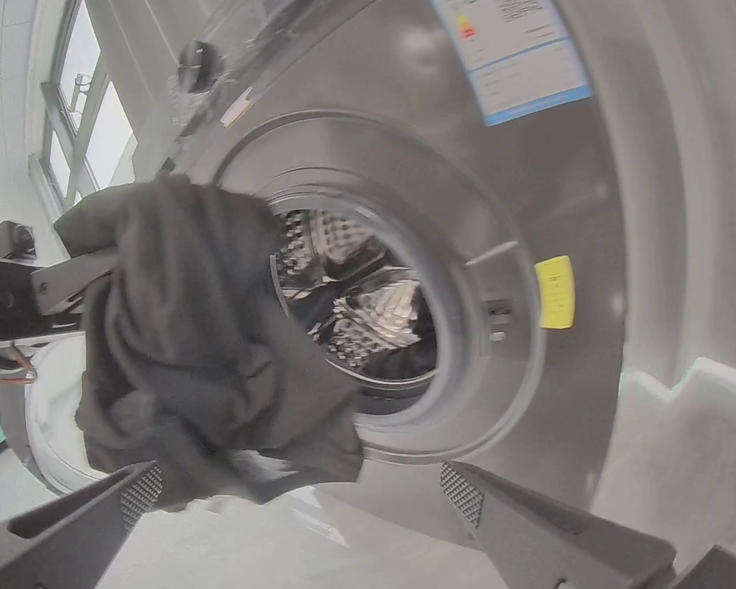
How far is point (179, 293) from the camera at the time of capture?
11.7 cm

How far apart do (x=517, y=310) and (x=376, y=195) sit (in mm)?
145

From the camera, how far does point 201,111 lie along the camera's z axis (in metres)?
0.267

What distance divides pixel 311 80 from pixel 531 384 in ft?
1.019

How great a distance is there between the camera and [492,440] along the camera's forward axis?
293mm

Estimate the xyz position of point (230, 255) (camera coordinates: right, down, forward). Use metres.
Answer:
(-0.066, -0.020, 0.136)

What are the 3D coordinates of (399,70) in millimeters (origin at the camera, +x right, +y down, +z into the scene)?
(28, -154, 185)

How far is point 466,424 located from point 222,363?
27.2cm

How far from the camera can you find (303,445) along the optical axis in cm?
14.4

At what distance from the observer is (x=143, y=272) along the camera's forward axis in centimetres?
11.2

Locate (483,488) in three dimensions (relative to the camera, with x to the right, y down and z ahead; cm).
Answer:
(3.5, 5.4, 7.5)

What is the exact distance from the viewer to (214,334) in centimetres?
12.9

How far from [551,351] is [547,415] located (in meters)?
0.070

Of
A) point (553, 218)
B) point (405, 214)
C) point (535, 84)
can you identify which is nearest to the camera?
point (535, 84)

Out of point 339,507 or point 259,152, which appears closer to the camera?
point 259,152

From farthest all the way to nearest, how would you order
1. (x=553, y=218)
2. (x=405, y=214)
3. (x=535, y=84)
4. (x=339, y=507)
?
1. (x=339, y=507)
2. (x=405, y=214)
3. (x=553, y=218)
4. (x=535, y=84)

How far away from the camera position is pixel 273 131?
256 millimetres

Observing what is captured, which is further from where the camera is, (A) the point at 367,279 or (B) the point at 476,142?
(A) the point at 367,279

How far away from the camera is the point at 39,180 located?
2.060 metres

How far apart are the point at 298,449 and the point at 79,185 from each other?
3.047 m

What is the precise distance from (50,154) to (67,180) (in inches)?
21.03

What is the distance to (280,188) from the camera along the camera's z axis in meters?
0.294
